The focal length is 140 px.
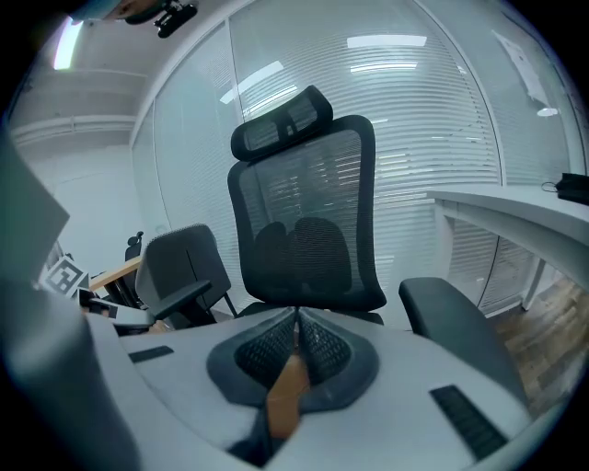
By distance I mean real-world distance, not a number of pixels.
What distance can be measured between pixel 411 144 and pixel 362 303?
0.548 m

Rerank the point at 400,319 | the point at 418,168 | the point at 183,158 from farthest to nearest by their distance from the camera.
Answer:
the point at 183,158
the point at 400,319
the point at 418,168

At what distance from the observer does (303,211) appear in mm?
392

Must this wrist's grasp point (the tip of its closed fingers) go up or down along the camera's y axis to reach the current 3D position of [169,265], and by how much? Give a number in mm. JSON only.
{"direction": "down", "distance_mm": 56}

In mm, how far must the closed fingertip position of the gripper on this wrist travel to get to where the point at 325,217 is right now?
292

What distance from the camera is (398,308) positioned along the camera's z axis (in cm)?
52.6

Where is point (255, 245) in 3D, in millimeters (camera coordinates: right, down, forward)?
(-140, 29, 467)

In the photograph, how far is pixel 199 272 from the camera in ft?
1.786

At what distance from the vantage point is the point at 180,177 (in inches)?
31.90

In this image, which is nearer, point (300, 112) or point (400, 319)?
point (300, 112)

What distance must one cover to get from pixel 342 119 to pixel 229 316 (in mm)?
1519

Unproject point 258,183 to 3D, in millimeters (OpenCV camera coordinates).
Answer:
(-133, -187, 462)

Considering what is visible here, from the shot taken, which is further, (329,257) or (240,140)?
(240,140)

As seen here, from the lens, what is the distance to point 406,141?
1.139ft

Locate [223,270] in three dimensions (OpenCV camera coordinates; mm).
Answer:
(-393, 185, 690)

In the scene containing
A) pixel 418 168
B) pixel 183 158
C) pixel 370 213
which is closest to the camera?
pixel 370 213

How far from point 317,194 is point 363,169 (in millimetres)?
137

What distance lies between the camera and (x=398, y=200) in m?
0.422

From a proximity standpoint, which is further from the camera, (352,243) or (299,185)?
(299,185)

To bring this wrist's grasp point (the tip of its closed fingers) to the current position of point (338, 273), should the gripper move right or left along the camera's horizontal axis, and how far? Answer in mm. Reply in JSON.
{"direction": "right", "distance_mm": 122}

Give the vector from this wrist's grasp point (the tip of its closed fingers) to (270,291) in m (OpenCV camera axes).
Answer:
(-0.088, 0.146, 0.377)

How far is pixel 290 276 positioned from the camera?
43.4 centimetres

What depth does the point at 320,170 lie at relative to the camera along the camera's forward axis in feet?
1.200

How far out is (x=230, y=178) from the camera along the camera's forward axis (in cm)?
51.1

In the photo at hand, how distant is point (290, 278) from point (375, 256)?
1.144ft

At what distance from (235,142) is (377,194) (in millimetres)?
545

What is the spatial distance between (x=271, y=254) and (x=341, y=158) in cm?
35.3
